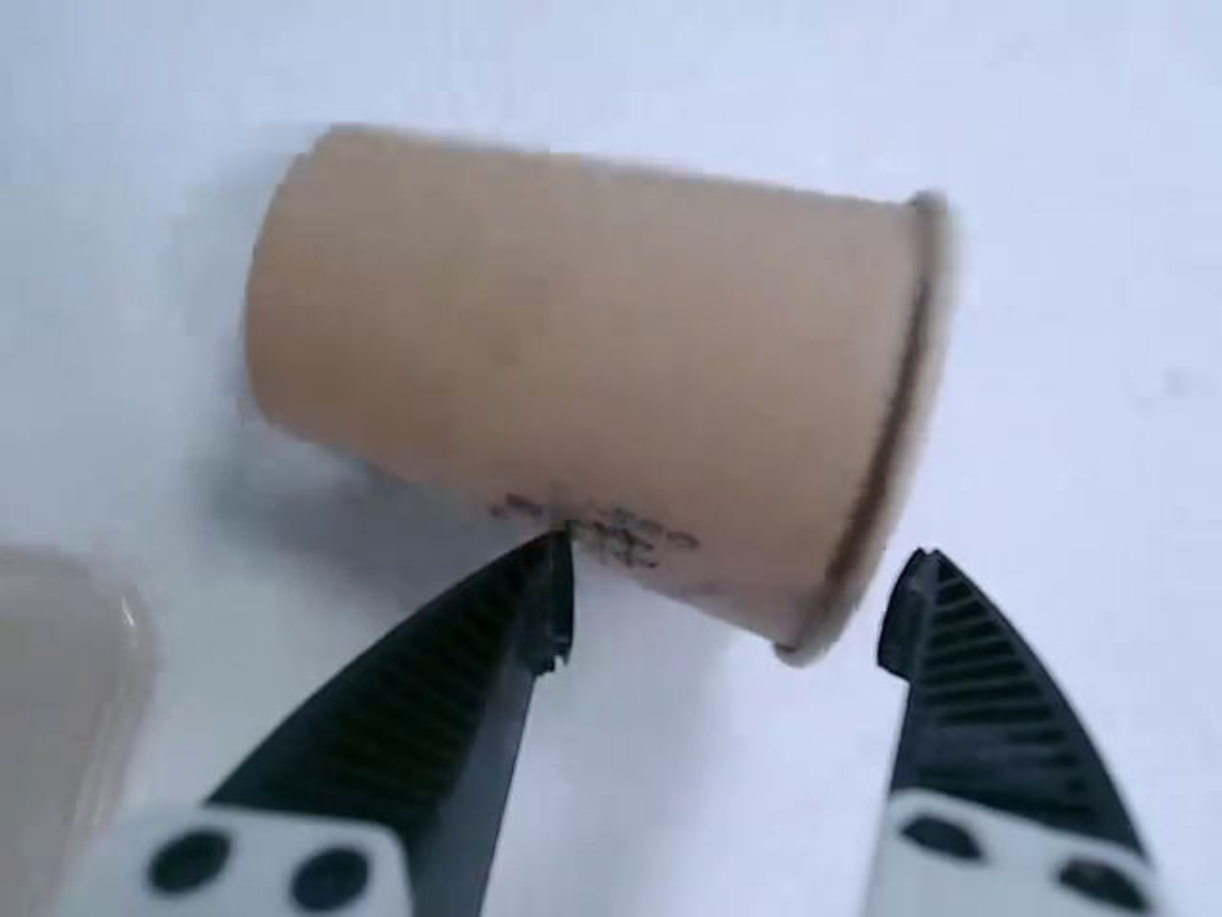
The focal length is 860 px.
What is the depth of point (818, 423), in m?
0.111
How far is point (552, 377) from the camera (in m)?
0.121
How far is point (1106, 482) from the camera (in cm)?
18.6
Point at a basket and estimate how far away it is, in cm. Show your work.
Pixel: (58, 671)
Endpoints: (77, 560), (77, 856)
Apparent span = 856 - 560 = 296 px
True span ≈ 5.2 cm
Distance = focal length * true span / apparent span = 860 * 5.2 / 296 = 15.1 cm
